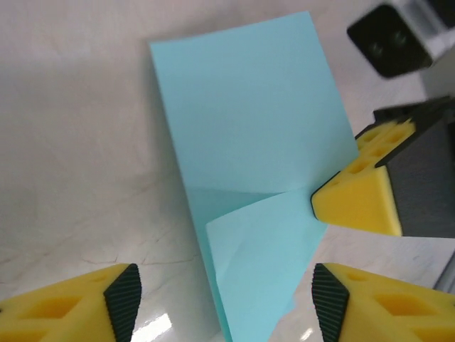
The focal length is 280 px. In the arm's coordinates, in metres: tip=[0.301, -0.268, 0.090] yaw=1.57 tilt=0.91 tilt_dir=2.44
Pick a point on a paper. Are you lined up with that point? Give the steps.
Paper: at (261, 133)
Going straight down, the gripper lands at: (139, 259)
Gap right in the image ≈ 0.043 m
Gap up in the image ≈ 0.065 m
Image right, in the arm's axes = (cos(yaw), sin(yaw)) = (cos(1.57), sin(1.57)) = (0.001, 1.000)
Image up, in the arm's axes = (-sin(yaw), cos(yaw)) = (-1.000, 0.001)
Move = gap right * image right + gap up * image up = 0.043 * (0.001, 1.000) + 0.065 * (-1.000, 0.001) = (-0.065, 0.043) m
Target = tip + move = (0.301, -0.268) + (-0.065, 0.043) = (0.236, -0.225) m
Distance to move = sqrt((-0.065)^2 + 0.043^2) = 0.078 m
Lined up (within 0.02 m)? 0.078 >= 0.02, so no
